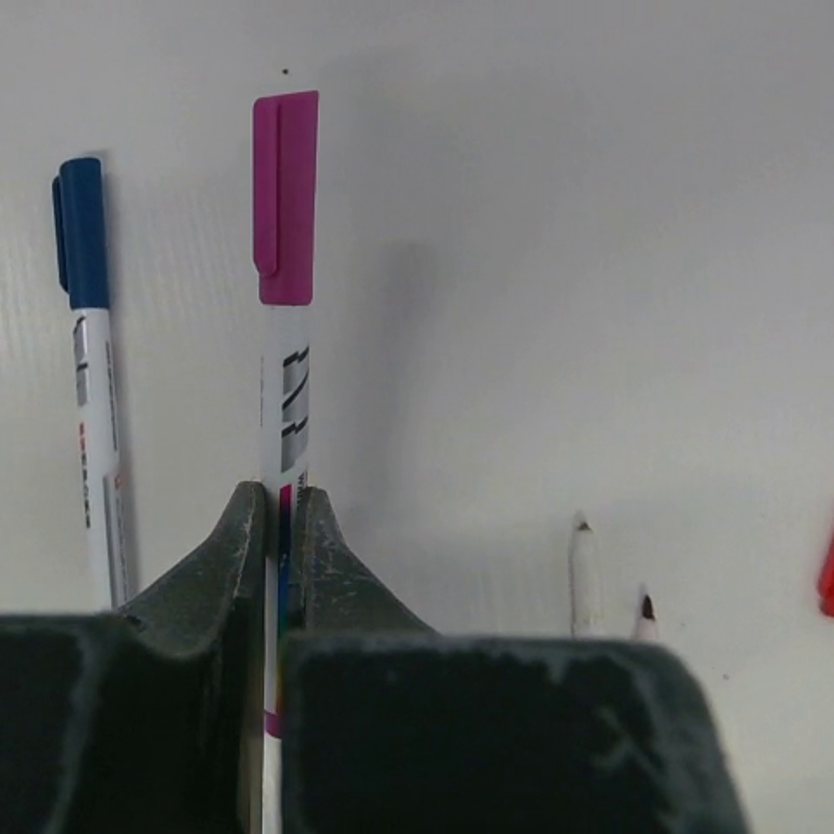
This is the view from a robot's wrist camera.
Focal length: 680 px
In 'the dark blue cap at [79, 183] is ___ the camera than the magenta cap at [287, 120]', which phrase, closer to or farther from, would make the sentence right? farther from
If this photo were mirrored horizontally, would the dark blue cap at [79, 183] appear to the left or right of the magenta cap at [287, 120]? right
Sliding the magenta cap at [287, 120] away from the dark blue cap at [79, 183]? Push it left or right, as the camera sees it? right
